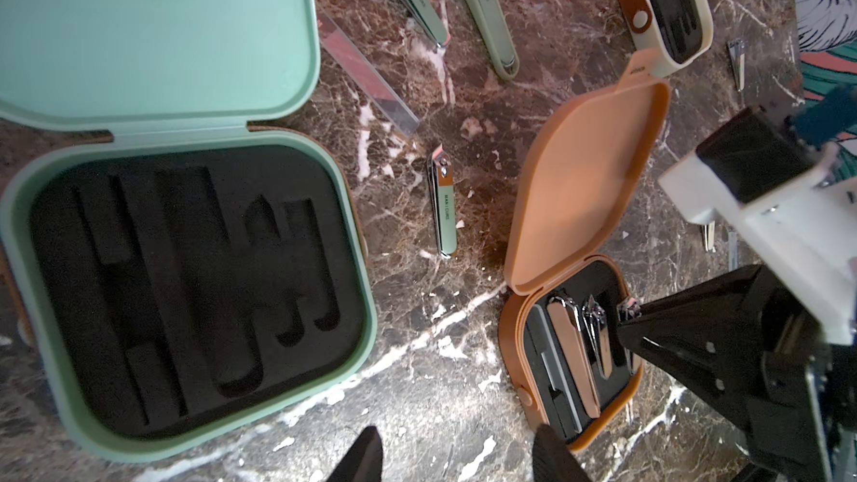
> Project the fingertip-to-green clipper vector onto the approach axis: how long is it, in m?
0.117
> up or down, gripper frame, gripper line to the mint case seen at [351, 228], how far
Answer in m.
0.031 up
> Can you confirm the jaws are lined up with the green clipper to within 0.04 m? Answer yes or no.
Yes
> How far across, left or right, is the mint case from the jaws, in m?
0.048 left
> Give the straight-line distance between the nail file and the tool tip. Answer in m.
0.167
